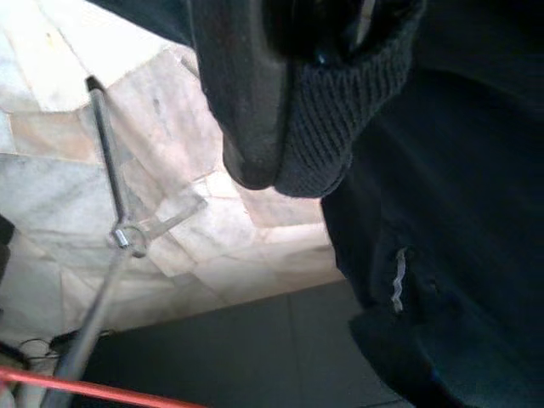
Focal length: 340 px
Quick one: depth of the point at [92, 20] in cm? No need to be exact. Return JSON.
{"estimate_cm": 69}

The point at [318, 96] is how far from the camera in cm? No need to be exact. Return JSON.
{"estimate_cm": 7}

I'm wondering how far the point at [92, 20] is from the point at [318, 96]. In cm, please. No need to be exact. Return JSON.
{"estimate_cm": 80}

